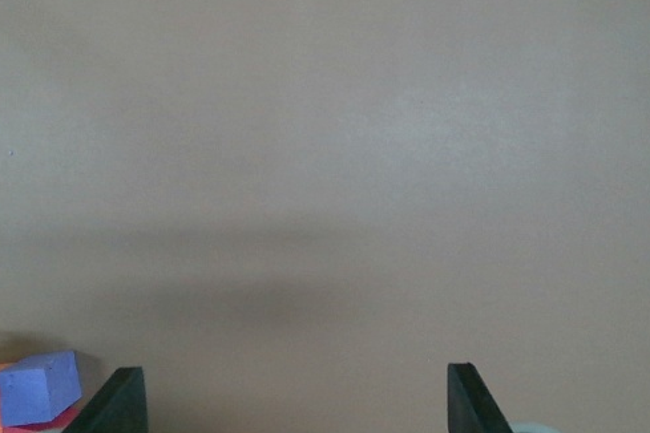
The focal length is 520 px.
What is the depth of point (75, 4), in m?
0.619
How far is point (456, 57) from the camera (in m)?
0.596
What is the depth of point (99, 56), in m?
0.619
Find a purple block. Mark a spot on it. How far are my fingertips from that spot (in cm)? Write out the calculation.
Where the fingertips would meet: at (297, 371), depth: about 16.4 cm
Purple block: at (37, 388), depth: about 55.7 cm
Forward = object depth - fingertip depth = 55.7 - 16.4 = 39.3 cm
Right of the fingertips: about -31.0 cm
Down from the fingertips: about 16.4 cm
Distance = sqrt(forward^2 + right^2 + down^2) = sqrt(39.3^2 + (-31.0)^2 + 16.4^2) = 52.7 cm
